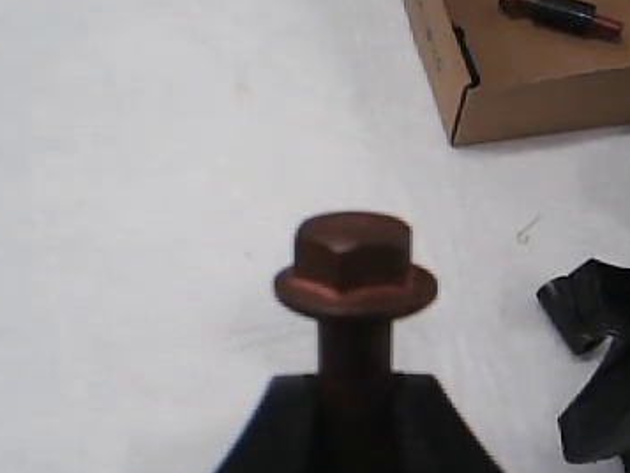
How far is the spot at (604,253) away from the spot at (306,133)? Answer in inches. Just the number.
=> 6.5
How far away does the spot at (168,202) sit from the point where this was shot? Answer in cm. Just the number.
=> 43.8
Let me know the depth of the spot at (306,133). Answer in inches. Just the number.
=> 18.3
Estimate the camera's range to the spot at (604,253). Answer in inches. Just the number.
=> 16.9
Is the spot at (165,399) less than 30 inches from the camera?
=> Yes.
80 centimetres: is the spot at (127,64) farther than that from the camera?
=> No.
